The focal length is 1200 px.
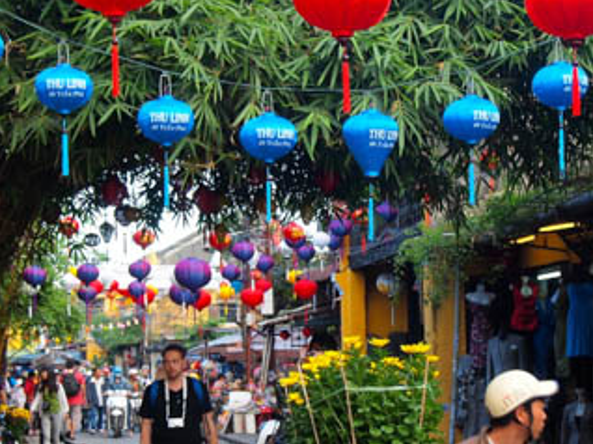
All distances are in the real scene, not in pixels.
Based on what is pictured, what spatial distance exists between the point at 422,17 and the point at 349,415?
473 cm

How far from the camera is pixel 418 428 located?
6.58 m

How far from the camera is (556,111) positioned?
11.3 metres

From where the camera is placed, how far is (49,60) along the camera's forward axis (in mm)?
9696

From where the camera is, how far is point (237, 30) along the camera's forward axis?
958cm

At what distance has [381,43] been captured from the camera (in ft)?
32.0

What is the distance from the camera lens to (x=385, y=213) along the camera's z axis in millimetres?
14394

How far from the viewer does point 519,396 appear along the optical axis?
4696 mm

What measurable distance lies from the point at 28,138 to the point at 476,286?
984 cm

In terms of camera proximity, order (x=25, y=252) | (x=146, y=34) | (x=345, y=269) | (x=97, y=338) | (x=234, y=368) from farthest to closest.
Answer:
(x=97, y=338)
(x=234, y=368)
(x=345, y=269)
(x=25, y=252)
(x=146, y=34)

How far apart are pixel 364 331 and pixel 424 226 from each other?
19.0ft

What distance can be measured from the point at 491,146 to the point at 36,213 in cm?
436

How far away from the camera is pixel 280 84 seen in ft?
32.2

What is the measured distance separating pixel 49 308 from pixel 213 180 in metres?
16.3

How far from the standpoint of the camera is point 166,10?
1008 centimetres

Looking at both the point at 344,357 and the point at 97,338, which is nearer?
the point at 344,357

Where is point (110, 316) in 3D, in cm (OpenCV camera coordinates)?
(-1084, 553, 7087)

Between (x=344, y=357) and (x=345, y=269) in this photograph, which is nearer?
(x=344, y=357)

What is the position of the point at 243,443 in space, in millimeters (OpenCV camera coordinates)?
(-1274, 5278, 28550)

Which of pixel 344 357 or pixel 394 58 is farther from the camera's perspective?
pixel 394 58

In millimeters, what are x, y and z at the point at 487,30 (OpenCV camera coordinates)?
(1634, -1629, 10308)

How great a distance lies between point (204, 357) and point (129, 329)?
60.6 ft

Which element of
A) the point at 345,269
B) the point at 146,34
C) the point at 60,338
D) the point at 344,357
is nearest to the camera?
the point at 344,357
